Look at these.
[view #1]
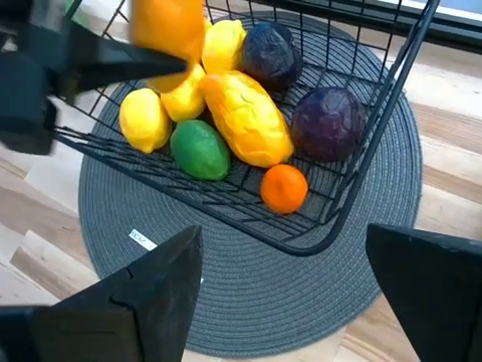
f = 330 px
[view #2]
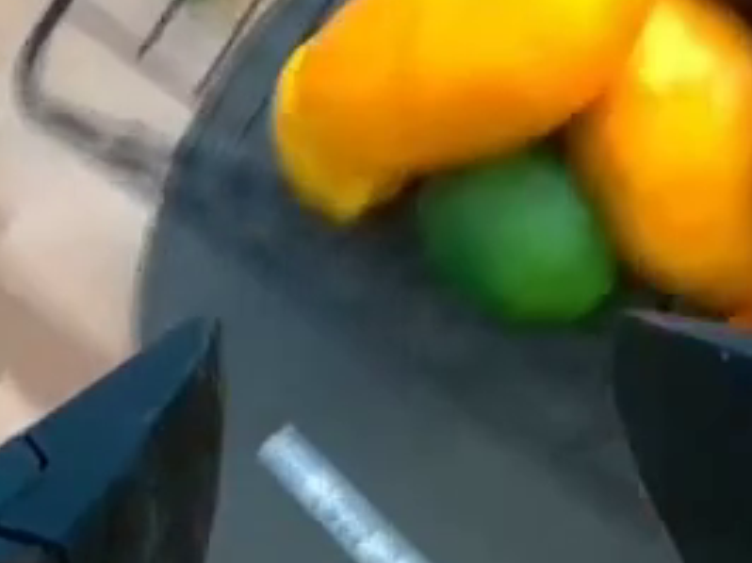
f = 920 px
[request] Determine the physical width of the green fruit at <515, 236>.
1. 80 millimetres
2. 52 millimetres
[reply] 2.
